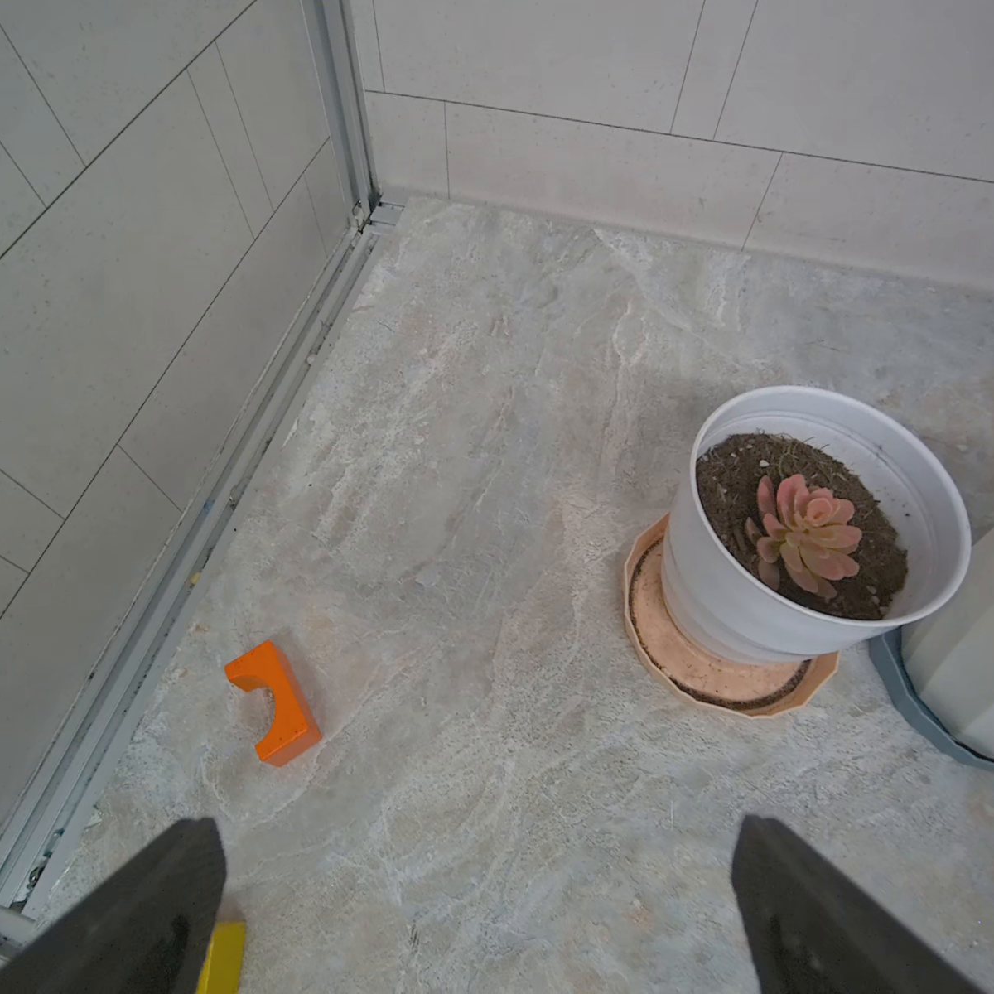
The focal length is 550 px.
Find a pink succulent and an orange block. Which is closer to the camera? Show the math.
Pink succulent: pixel (808, 536), depth ≈ 28.3 cm
Orange block: pixel (256, 671), depth ≈ 32.1 cm
Depths: 28.3 < 32.1
Closer: pink succulent
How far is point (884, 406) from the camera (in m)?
0.444
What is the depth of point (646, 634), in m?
0.361
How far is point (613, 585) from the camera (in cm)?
37.8
